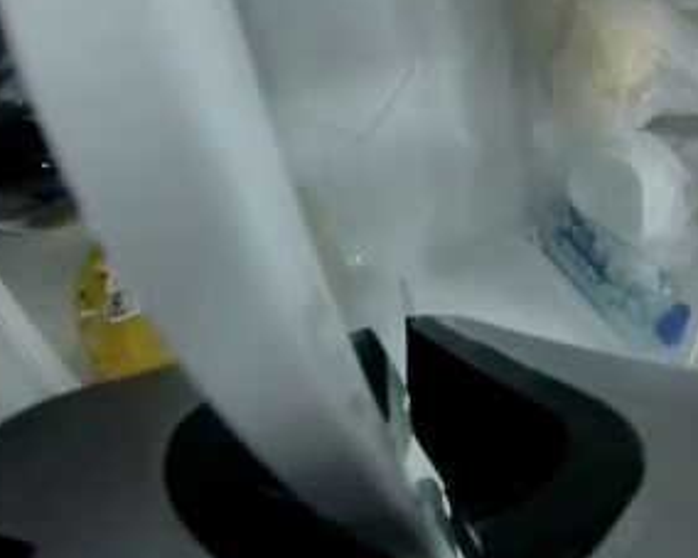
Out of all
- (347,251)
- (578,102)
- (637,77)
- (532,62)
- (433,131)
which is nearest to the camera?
(637,77)

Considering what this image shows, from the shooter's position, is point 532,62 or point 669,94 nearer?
point 669,94

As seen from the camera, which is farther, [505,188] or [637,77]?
[505,188]

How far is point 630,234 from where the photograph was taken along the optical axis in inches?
10.25

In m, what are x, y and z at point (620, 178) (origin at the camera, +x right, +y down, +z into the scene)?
(0.216, -0.066, 0.244)

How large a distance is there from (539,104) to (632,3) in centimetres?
15.6

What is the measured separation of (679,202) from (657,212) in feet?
0.061

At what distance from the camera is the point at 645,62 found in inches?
7.35

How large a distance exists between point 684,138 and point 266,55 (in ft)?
1.288

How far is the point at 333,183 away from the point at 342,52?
14.3 cm

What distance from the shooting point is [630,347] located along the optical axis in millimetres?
321

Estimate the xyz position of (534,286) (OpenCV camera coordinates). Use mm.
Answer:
(217, 19, 422)

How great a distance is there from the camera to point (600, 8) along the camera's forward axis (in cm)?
17.9

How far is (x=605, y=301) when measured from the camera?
0.342 m

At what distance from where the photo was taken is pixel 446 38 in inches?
12.26

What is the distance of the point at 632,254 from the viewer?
27.8 cm

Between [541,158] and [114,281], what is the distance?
1.335 feet

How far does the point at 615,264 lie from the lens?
31.1cm

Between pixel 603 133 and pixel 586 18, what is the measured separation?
96mm

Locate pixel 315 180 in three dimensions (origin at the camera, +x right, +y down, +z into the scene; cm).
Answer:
(-3.8, -10.5, 39.8)

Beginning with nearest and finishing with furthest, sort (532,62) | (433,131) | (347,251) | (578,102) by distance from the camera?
(578,102) → (532,62) → (433,131) → (347,251)

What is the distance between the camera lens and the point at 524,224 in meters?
0.469

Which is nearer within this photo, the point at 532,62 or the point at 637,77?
the point at 637,77
